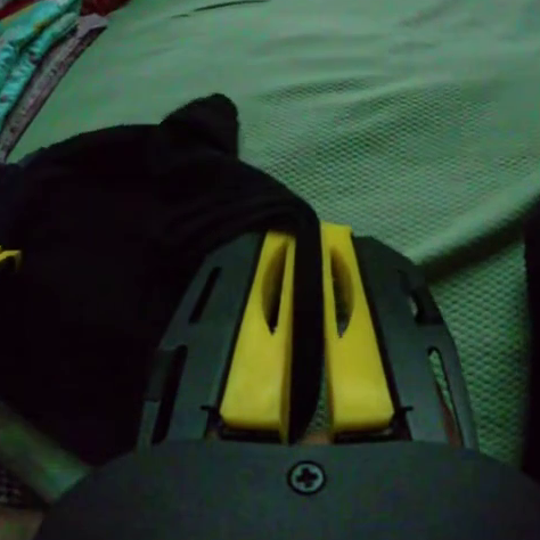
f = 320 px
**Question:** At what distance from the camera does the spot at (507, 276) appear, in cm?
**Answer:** 22.7 cm

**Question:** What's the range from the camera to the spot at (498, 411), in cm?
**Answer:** 19.9 cm

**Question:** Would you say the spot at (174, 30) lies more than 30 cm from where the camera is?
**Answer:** yep

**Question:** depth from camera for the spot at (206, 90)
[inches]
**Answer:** 16.8 in

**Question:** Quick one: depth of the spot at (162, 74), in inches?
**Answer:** 19.3 in

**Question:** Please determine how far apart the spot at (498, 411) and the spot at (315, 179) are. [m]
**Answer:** 0.278 m

